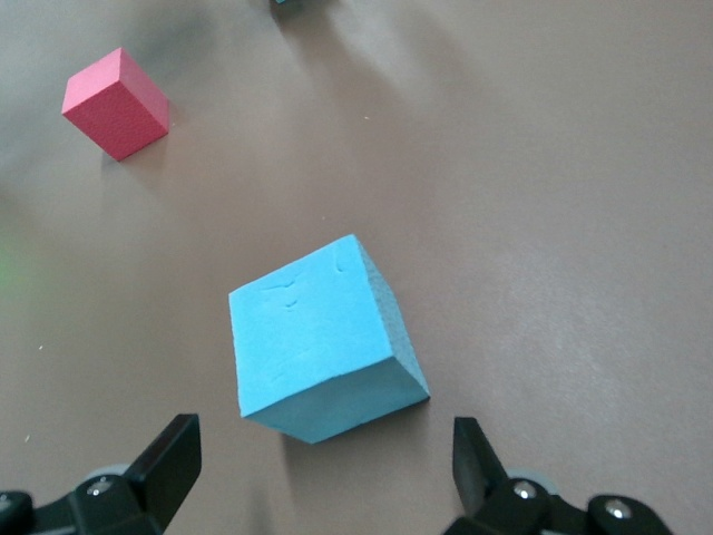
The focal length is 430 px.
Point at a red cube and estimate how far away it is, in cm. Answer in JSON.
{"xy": [115, 103], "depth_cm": 36.5}
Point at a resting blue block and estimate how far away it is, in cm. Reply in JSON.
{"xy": [325, 359], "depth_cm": 16.2}
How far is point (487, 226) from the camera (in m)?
0.234
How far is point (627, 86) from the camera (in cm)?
24.7
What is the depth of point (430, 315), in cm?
22.1
